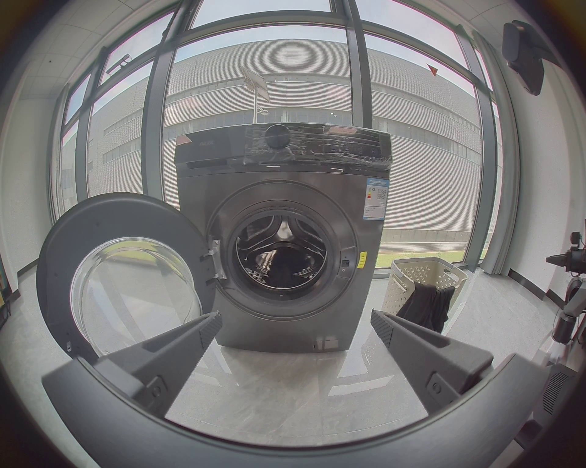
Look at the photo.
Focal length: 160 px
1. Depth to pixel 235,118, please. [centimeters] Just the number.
87.4
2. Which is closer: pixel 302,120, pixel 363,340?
pixel 363,340
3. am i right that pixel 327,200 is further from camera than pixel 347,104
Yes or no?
no
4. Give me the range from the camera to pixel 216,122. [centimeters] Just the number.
88.0
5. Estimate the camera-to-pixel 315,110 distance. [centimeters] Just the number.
84.7
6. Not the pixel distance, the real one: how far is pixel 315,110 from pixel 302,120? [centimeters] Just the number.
11.3
